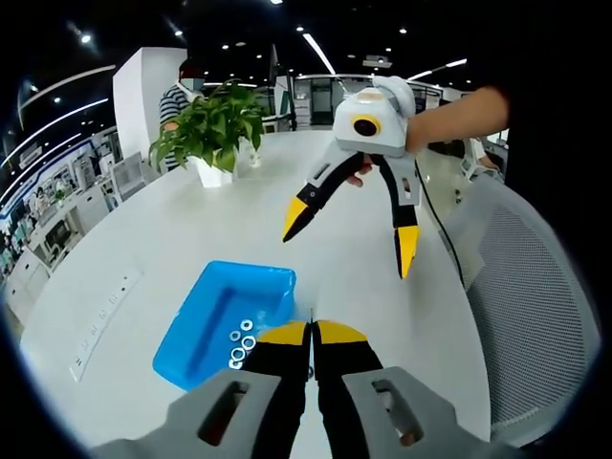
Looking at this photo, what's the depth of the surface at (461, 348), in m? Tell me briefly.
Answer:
The camera sees the surface at (461, 348) at a depth of 0.163 meters.
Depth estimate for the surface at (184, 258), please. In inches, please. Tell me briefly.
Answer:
The surface at (184, 258) sits 13.0 inches from the camera.
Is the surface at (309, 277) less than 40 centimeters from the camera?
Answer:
Yes.
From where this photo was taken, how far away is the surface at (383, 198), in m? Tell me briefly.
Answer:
The distance between the lens and the surface at (383, 198) is 0.483 meters.
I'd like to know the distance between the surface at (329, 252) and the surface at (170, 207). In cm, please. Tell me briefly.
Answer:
From the surface at (329, 252) to the surface at (170, 207) it is 52.6 centimeters.
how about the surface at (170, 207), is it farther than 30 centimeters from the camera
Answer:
Yes.
